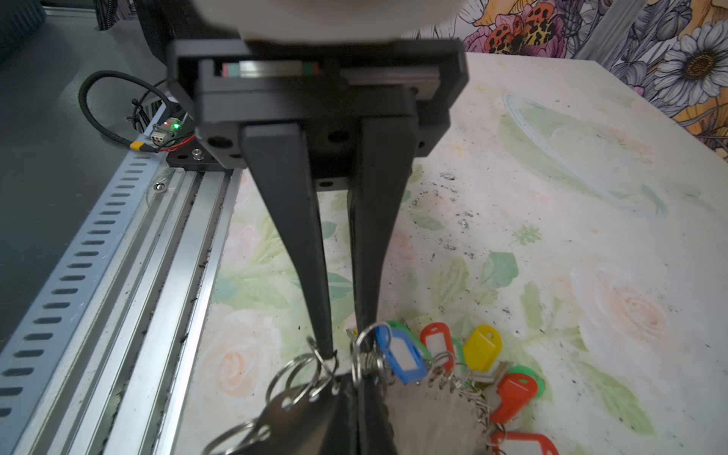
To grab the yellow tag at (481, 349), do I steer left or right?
right
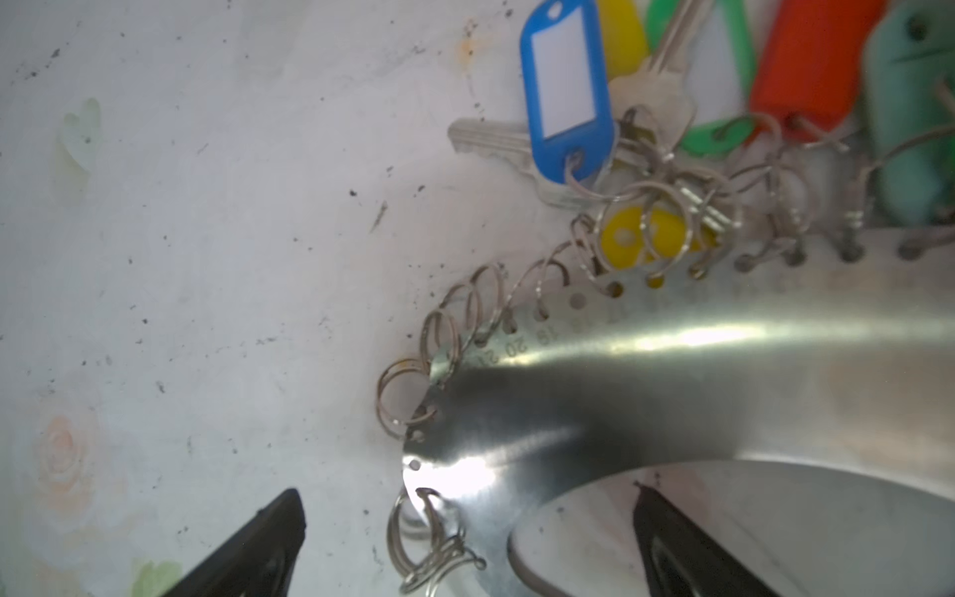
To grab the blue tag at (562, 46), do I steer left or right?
right
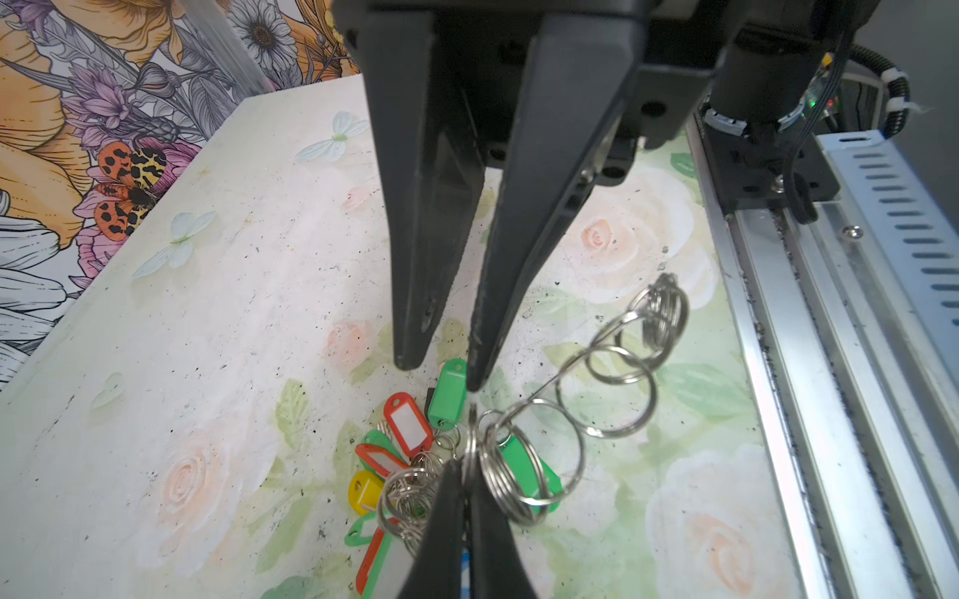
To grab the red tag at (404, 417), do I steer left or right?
left
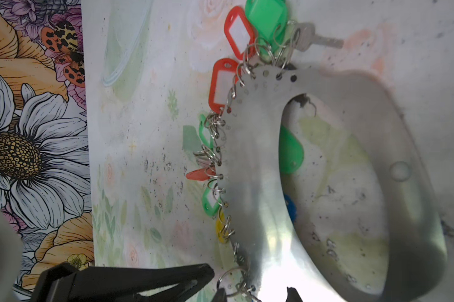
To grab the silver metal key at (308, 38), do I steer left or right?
right
